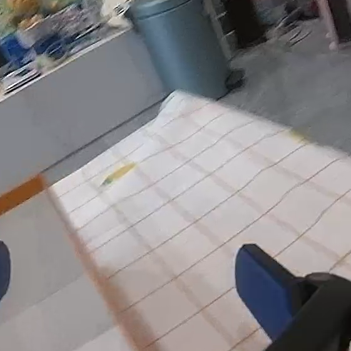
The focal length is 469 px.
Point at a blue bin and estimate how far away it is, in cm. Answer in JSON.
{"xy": [182, 37], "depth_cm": 144.3}
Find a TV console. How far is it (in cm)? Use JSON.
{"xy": [7, 119], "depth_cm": 153.8}
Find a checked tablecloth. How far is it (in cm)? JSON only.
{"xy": [257, 194], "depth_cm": 41.4}
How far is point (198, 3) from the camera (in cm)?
143.1
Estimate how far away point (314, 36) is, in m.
1.62
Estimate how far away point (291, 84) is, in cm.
140.4
